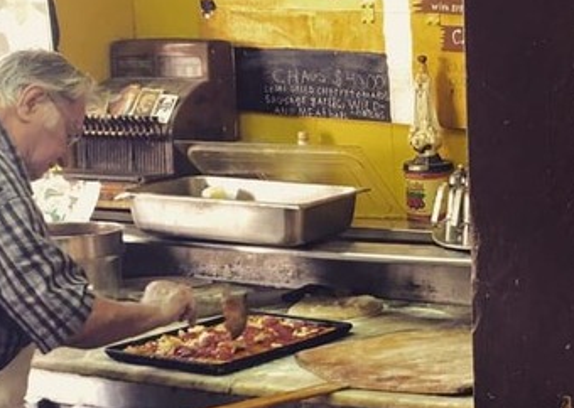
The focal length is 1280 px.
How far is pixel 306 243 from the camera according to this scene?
3485 millimetres

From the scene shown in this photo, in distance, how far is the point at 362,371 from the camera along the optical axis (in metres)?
2.87

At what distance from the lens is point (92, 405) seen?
3.16m

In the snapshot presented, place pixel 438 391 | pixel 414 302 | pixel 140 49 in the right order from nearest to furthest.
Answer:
pixel 438 391 < pixel 414 302 < pixel 140 49

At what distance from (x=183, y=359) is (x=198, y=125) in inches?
39.2

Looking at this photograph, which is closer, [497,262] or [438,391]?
[497,262]

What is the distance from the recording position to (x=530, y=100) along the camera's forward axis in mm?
1771

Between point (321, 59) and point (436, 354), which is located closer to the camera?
point (436, 354)

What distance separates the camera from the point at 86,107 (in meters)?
3.03

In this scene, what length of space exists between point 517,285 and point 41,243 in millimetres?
1219

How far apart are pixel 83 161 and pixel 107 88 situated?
0.77 feet

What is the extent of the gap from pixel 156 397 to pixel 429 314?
2.46ft

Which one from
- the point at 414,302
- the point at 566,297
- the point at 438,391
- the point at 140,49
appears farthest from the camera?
the point at 140,49

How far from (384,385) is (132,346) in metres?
0.75

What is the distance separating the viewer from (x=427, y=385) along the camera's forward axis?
274 cm

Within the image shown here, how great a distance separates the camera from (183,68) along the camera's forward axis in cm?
395

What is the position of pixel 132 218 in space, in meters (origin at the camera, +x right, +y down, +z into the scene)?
(-0.45, 0.04, 3.82)

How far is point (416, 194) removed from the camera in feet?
11.8

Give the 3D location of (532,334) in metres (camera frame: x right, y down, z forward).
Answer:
(0.36, 0.19, 1.83)

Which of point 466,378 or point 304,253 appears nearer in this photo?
point 466,378

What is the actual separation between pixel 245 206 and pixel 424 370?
2.82 ft

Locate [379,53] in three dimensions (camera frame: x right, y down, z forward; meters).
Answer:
(0.27, -0.44, 3.75)

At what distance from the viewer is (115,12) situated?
4.15 m
